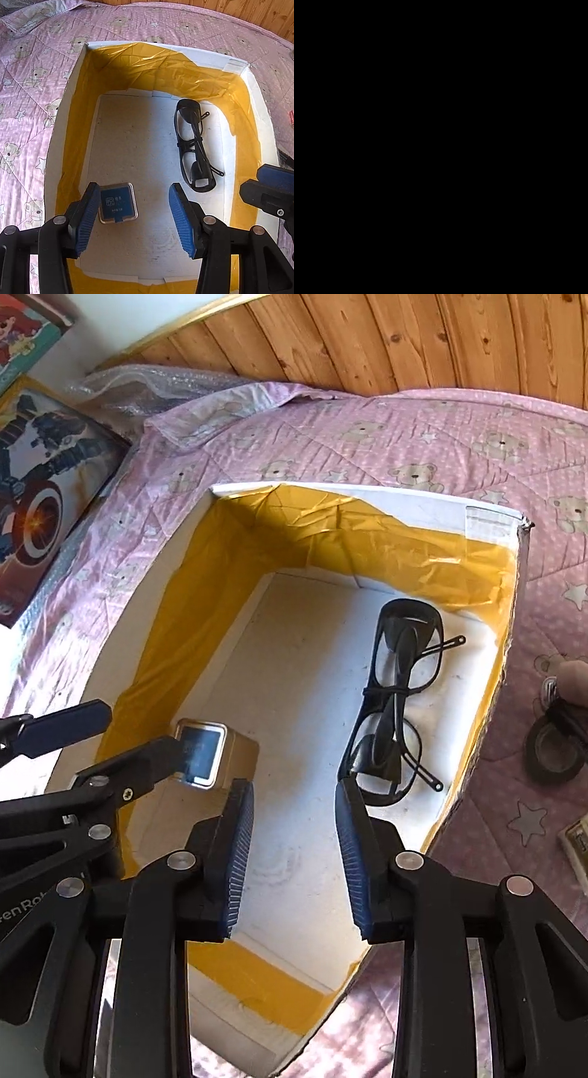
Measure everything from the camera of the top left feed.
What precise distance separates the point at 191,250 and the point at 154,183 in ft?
0.607

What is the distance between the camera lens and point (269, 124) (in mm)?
161

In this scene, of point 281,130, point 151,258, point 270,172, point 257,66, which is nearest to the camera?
point 270,172

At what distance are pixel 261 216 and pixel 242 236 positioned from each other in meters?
0.126

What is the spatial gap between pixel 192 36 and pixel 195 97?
21.5cm

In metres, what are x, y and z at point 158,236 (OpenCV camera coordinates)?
(0.019, 0.130, 0.230)

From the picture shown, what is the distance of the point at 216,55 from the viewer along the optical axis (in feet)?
0.629

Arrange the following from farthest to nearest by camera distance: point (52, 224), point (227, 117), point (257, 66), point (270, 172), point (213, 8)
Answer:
point (213, 8) → point (257, 66) → point (227, 117) → point (270, 172) → point (52, 224)

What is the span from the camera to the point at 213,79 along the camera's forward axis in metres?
0.236

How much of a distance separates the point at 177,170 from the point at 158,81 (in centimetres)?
13.9

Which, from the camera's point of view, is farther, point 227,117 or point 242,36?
point 242,36

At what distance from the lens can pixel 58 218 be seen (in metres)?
0.074

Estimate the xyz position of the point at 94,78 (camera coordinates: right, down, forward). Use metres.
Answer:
(-0.076, -0.101, 0.232)

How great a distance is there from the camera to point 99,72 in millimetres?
234

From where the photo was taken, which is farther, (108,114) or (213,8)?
(213,8)

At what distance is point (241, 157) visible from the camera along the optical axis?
0.732 ft

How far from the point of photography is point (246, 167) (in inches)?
8.14

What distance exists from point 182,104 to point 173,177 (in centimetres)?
11.3

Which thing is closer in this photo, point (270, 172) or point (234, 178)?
point (270, 172)

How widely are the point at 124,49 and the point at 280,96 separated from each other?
0.398 metres

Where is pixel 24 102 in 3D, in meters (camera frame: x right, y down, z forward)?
(-0.250, -0.090, 0.283)

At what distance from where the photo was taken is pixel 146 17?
0.382 metres

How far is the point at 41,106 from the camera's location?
11.11 inches
